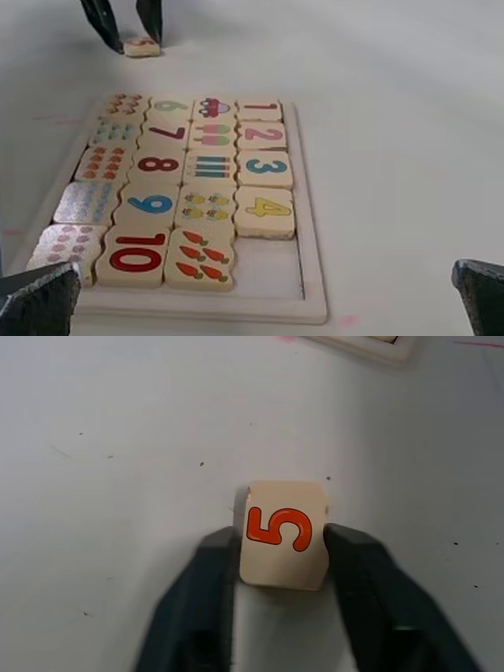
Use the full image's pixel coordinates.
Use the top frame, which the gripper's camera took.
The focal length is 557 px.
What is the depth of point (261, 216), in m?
0.265
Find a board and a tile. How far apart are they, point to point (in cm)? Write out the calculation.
Board: pixel (314, 308), depth ≈ 22.0 cm
Tile: pixel (141, 45), depth ≈ 44.5 cm
Difference in the image plane ≈ 21.1 cm
Depth difference = 44.5 - 22.0 = 22.5 cm
Total distance = sqrt(difference in the image plane^2 + depth difference^2) = sqrt(21.1^2 + 22.5^2) = 30.8 cm
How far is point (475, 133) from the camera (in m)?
0.357
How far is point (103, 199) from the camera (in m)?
0.277
